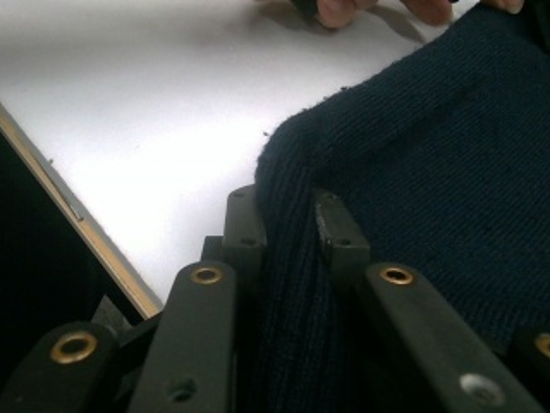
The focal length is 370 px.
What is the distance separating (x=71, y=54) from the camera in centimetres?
16.4

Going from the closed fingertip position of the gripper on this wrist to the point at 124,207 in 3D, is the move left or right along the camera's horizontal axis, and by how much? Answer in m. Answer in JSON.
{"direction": "left", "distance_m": 0.055}

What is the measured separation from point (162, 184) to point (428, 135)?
0.113 metres

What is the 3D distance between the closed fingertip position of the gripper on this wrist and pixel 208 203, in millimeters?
36

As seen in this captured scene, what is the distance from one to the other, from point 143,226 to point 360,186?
0.256ft

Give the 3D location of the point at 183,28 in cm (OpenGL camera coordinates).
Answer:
(-4.7, 9.1, -18.8)

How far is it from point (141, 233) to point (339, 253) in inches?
2.91

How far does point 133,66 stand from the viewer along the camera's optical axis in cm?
16.7

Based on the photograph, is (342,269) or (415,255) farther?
(415,255)

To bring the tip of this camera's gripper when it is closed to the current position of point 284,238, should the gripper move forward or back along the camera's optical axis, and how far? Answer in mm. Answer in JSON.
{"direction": "back", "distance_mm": 22}

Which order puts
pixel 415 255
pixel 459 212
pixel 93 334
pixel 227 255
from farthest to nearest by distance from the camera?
1. pixel 459 212
2. pixel 415 255
3. pixel 227 255
4. pixel 93 334

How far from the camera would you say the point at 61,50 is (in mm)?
165

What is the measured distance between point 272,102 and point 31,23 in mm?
122

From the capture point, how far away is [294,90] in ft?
0.582

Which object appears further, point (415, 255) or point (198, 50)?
point (198, 50)

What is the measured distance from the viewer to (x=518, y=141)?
0.584 ft

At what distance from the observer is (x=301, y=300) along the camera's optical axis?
8.2cm

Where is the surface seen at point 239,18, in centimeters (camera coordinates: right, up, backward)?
(-1.9, 10.2, -20.0)

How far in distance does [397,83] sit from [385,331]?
4.89 inches

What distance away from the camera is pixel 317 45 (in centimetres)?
19.9

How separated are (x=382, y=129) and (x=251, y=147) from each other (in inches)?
2.02

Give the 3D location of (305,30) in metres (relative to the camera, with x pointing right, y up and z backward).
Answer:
(0.016, 0.096, -0.205)

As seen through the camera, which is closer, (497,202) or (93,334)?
(93,334)

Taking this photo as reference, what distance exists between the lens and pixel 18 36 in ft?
0.538

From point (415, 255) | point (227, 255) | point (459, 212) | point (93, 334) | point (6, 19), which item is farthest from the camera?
point (6, 19)

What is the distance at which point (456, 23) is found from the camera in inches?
8.39

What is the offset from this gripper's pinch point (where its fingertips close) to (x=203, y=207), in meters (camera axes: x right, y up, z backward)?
(-0.028, 0.006, -0.023)
